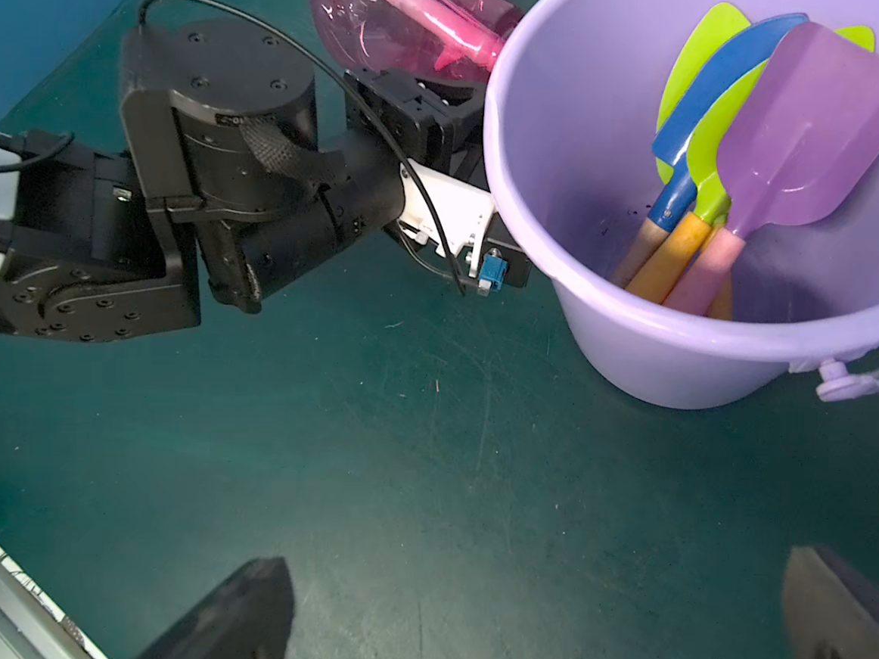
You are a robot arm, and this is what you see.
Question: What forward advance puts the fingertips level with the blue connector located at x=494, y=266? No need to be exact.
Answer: Around 8 inches forward.

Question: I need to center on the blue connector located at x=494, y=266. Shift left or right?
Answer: Left, that's it.

